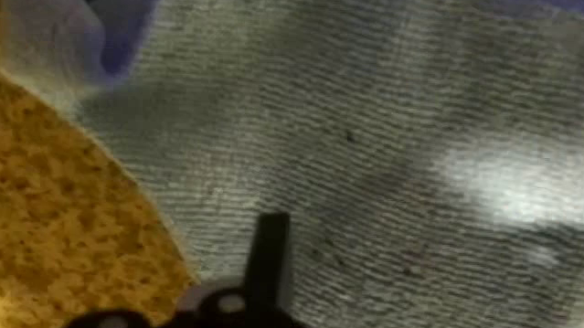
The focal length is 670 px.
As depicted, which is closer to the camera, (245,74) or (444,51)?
(444,51)

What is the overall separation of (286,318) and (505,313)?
0.240 ft

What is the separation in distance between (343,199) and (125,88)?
0.200ft

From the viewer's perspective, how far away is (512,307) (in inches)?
6.28

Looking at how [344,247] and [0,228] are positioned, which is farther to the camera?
[0,228]

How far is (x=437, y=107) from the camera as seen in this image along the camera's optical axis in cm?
15.2

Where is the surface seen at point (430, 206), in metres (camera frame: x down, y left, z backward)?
(0.010, -0.033, -0.158)

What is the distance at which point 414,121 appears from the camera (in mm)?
154

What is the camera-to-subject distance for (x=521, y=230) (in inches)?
6.05

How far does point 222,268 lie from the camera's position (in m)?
0.181

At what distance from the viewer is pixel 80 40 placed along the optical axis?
0.153 metres

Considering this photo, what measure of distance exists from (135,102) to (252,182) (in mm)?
35

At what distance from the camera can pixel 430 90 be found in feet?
0.497

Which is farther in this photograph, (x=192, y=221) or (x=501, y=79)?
(x=192, y=221)

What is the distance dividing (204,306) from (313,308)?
0.065 metres

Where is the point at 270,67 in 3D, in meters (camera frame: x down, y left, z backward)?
(-0.024, 0.005, -0.166)

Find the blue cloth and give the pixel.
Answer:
(402, 127)

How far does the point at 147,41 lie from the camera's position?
0.553ft
